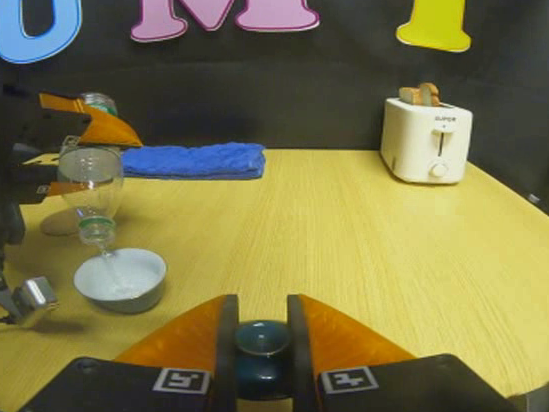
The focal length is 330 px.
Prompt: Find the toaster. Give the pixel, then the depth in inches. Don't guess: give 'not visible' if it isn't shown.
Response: [431, 139], 18.9in

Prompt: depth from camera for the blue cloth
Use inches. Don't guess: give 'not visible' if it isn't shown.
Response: The blue cloth has a depth from the camera of 25.2in.

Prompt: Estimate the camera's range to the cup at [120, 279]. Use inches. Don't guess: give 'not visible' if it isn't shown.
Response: From the lens, the cup at [120, 279] is about 11.1in away.

